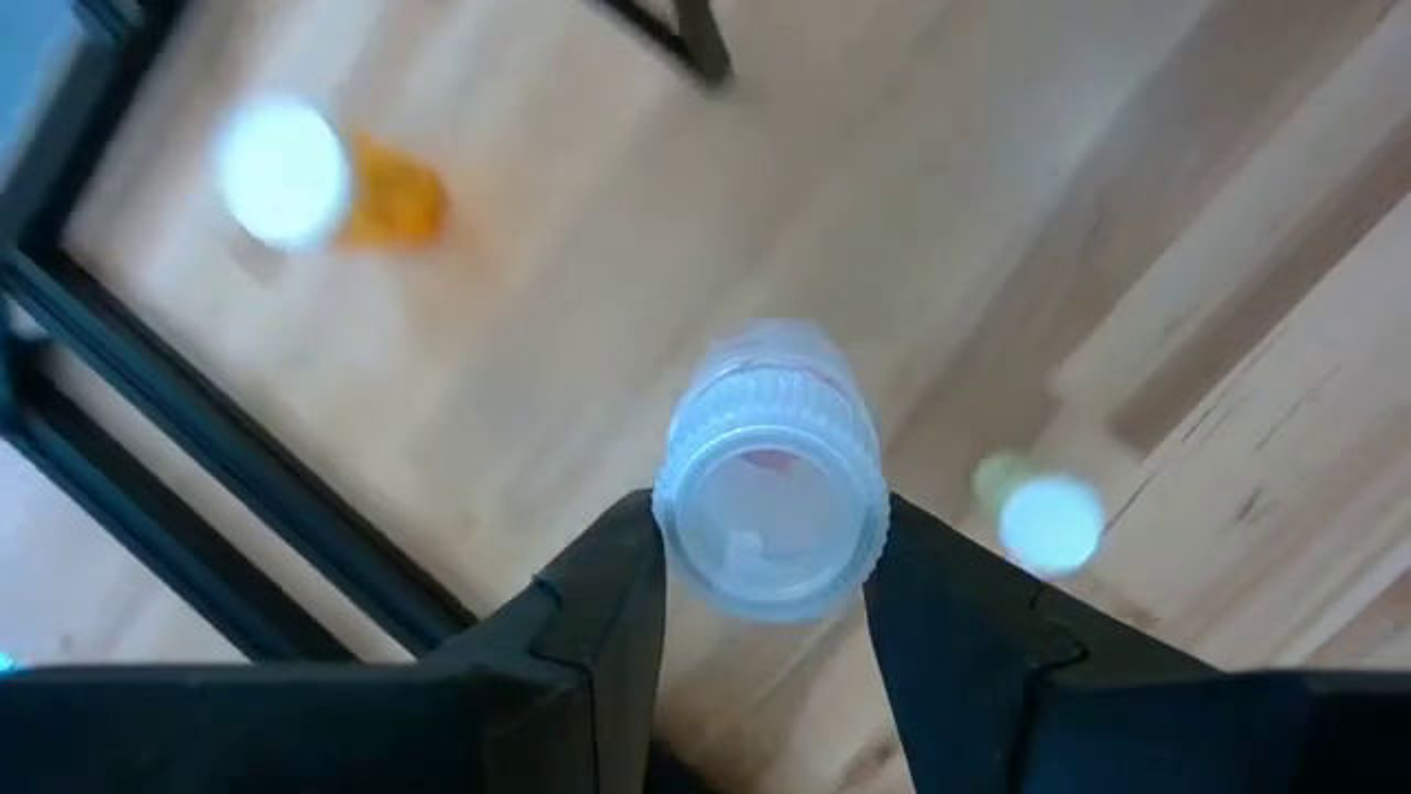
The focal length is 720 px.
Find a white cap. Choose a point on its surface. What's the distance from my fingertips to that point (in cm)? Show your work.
Where the fingertips would meet: at (776, 529), depth ≈ 11.0 cm
White cap: at (281, 155), depth ≈ 23.2 cm
Ahead = object depth - fingertip depth = 23.2 - 11.0 = 12.2 cm
Right of the fingertips ≈ -15.1 cm
Down from the fingertips ≈ -10.1 cm
Straight-line distance = √(ahead² + right² + down²) = √(12.2² + (-15.1)² + (-10.1)²) = 21.9 cm
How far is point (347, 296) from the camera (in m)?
0.315
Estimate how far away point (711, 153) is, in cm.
28.3
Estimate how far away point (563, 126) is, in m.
0.291
